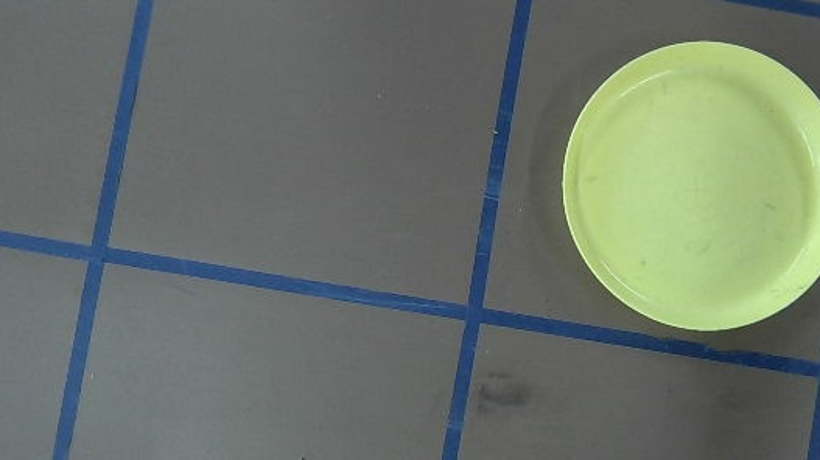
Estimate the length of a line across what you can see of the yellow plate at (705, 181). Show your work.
Actual span ≈ 18.3 cm
Opposite edges: (705, 42), (705, 328)
Span in the image = 328 - 42 = 286 px
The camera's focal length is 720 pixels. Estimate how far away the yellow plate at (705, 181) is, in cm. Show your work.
Depth = focal length * actual span / span in the image = 720 * 18.3 / 286 = 46.1 cm
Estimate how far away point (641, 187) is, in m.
0.470
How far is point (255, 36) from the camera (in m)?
0.467
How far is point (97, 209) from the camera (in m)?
0.461
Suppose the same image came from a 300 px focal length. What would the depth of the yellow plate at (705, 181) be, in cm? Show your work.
Depth = focal length * actual span / span in the image = 300 * 18.3 / 286 = 19.2 cm
